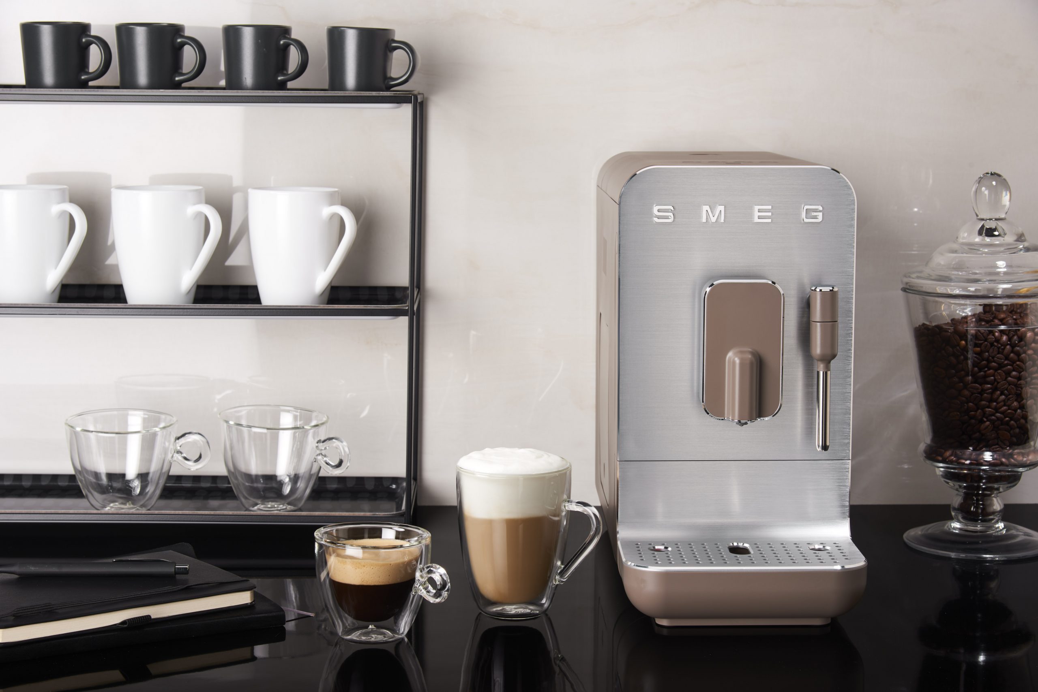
- dist the drip tray @ (740, 554) to the spot at (874, 373)? Give it in m. Round it. Use a full sentence.
- Measured in 3D, the distance from the drip tray @ (740, 554) to the spot at (874, 373) is 0.4 metres.
- How much distance separates the camera from the drip tray @ (740, 554)? Give it in m. Round it. Use a full sentence.
- The drip tray @ (740, 554) lies at roughly 1.2 metres from the camera.
- What's the camera's distance to the milk frother wand @ (823, 353)? Give it in m. Round it. Use a full sentence.
- The camera sees the milk frother wand @ (823, 353) at a depth of 1.2 metres.
- What's the distance from my viewpoint to the black mug @ (61, 55)? Give it in m. Round it. Use a full sentence.
- The distance between the camera and the black mug @ (61, 55) comes out to 1.3 metres.
- Depth to the white mug @ (162, 241), please. Give it in m. Round it. Use a full sentence.
- In this image, the depth of the white mug @ (162, 241) is roughly 1.3 metres.
- What's the depth of the spot at (260, 366) in this frame? Give it in m. Round it. Use a full sentence.
- The spot at (260, 366) has a depth from the camera of 1.5 metres.
- I'd like the distance from the camera to the spot at (874, 373). Give it in m. Round it. Use a full sentence.
- The z-distance from the camera to the spot at (874, 373) is 1.5 metres.
- Find the depth of the spot at (640, 511). Give it in m. Round it. Use a full sentence.
- Seen from the camera, the spot at (640, 511) lies at a depth of 1.2 metres.
